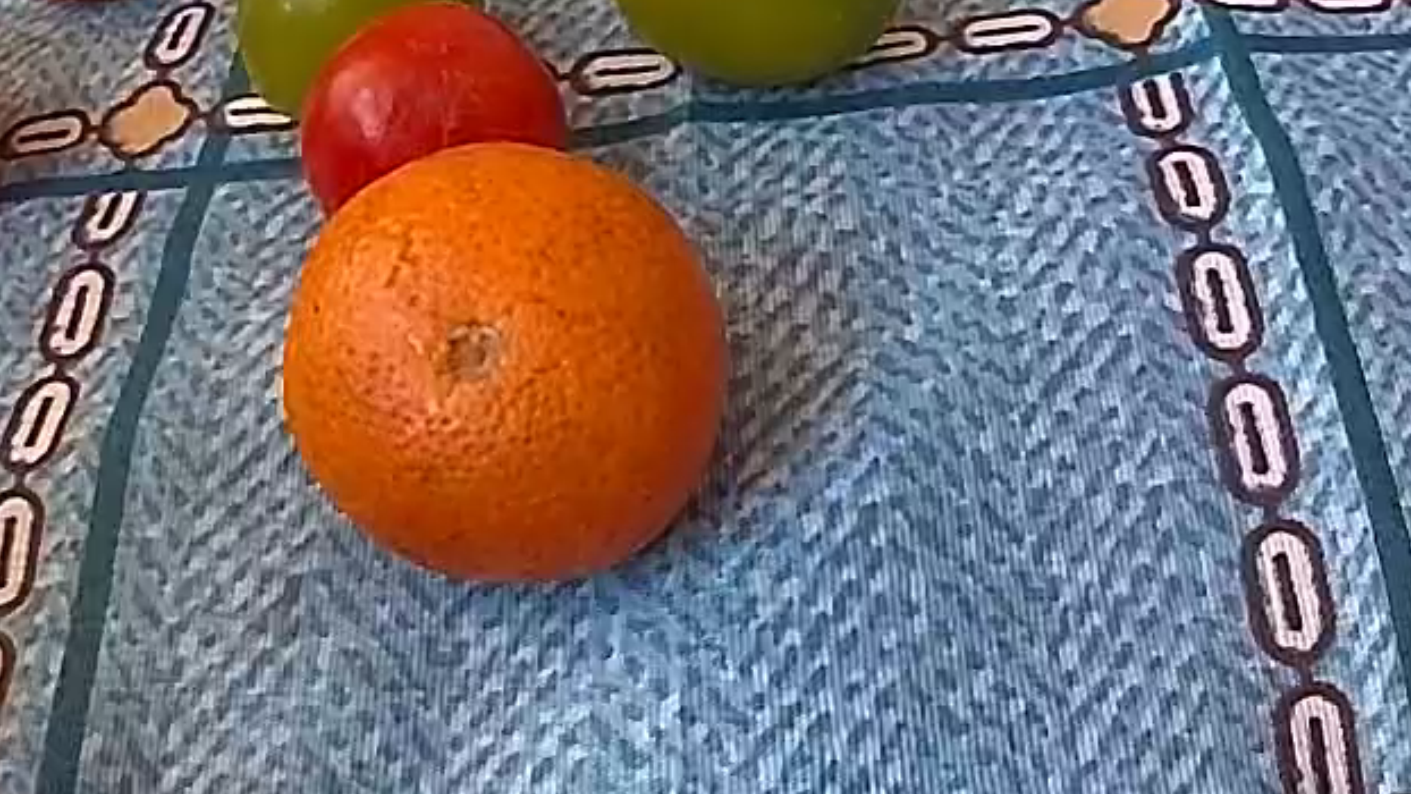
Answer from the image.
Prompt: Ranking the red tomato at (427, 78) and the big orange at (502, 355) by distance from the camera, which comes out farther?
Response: The red tomato sits farther back.

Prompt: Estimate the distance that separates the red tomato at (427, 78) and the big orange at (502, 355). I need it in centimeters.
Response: approx 4.2 cm

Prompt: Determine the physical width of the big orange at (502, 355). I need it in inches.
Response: I'd say 1.4 in.

